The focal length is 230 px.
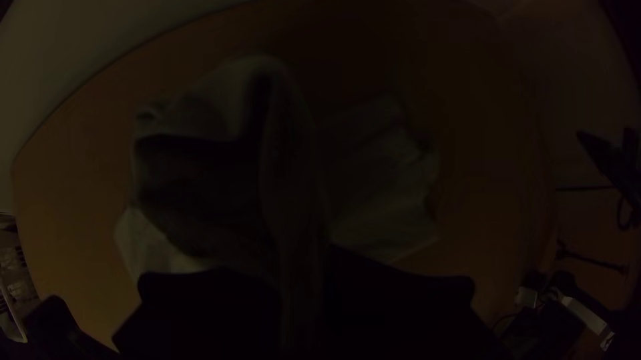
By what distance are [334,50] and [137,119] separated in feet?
0.88

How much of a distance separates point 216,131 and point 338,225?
14.0cm

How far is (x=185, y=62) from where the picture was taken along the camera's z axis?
237mm

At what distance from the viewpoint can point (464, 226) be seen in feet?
0.94

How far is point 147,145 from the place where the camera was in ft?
0.58

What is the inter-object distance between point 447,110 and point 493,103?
17.0cm

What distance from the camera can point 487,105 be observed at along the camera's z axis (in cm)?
32.2

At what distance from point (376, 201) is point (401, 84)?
0.18 meters

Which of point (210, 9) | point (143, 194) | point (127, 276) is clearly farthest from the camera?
point (210, 9)

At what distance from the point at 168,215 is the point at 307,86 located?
0.21 m

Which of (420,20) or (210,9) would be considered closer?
(210,9)

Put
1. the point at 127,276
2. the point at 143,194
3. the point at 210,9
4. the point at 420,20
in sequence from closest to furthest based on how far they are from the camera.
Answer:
the point at 143,194, the point at 127,276, the point at 210,9, the point at 420,20

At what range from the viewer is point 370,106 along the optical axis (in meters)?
0.27

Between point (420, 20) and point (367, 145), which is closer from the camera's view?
point (367, 145)

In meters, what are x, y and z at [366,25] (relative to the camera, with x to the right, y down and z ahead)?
(0.092, -0.241, 0.284)

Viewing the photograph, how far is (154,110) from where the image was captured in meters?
0.20

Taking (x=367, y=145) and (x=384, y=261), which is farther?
(x=367, y=145)

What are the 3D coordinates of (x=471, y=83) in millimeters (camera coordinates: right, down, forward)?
(306, -184, 317)

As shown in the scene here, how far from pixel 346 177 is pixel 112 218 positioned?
278 millimetres

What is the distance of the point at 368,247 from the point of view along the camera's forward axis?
0.22 meters

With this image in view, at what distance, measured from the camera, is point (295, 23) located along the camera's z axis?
0.869ft

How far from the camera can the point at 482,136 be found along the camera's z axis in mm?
309

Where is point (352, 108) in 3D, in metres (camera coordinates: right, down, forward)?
(0.056, -0.090, 0.266)
